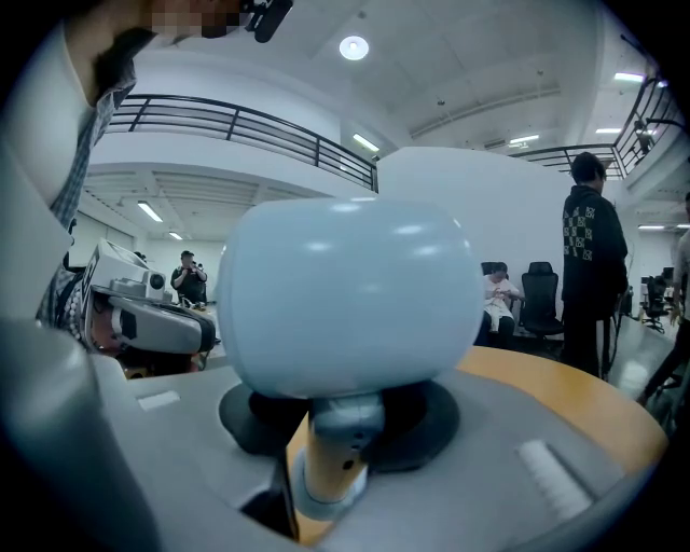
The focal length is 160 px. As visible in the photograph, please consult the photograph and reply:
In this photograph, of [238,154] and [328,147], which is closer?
[238,154]

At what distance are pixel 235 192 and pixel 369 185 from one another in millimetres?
2594

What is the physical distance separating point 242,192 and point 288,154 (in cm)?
104.5

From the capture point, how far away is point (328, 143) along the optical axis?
248.4 centimetres

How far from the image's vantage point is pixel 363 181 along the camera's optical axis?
9.921ft

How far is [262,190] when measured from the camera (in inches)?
85.73

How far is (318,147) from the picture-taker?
90.45 inches

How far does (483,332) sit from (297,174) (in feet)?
9.625

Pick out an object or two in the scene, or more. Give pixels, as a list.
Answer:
- stem (334, 454)

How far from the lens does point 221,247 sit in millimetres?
5319

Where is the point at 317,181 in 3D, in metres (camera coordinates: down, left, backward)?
(-1.372, 0.394, -2.217)

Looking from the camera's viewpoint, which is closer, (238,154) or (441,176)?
(238,154)

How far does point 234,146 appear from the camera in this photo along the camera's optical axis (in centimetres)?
147.2

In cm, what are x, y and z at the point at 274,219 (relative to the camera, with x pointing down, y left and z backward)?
(-2.1, 2.7, -6.0)

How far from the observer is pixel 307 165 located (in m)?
2.093

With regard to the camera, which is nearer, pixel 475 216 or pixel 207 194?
pixel 475 216

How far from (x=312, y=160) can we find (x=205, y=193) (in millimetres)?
1975

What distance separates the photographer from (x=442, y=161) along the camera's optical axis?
6.569 ft
